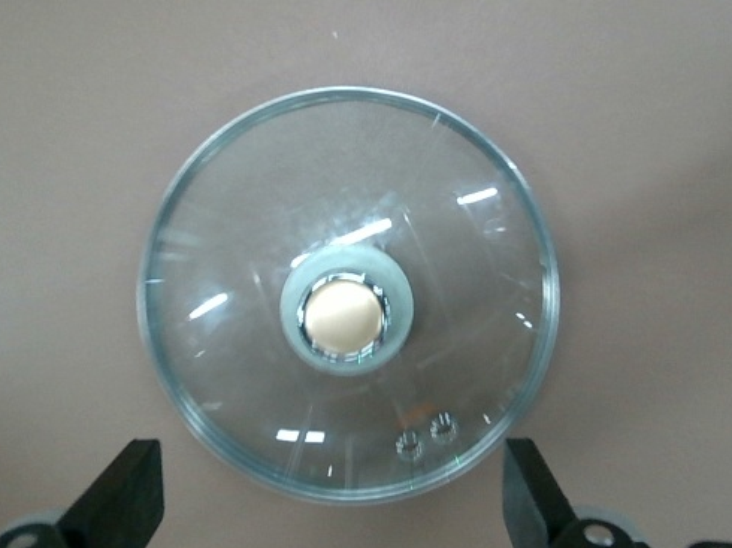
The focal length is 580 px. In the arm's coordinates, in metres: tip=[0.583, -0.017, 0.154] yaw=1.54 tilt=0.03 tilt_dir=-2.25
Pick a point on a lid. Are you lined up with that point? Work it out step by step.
Lid: at (347, 293)
Going straight down, the gripper lands at: (356, 344)
Gap right in the image ≈ -0.004 m
Gap up in the image ≈ 0.025 m
Image right, in the arm's axes = (cos(yaw), sin(yaw)) = (cos(1.54), sin(1.54)) = (0.031, 1.000)
Image up, in the arm's axes = (-sin(yaw), cos(yaw)) = (-1.000, 0.031)
Move = gap right * image right + gap up * image up = -0.004 * (0.031, 1.000) + 0.025 * (-1.000, 0.031) = (-0.025, -0.003) m
New position = tip + move = (0.583, -0.017) + (-0.025, -0.003) = (0.558, -0.020) m
Length of the move = sqrt((-0.025)^2 + (-0.003)^2) = 0.025 m
Lined up (within 0.02 m)? 0.025 >= 0.02, so no
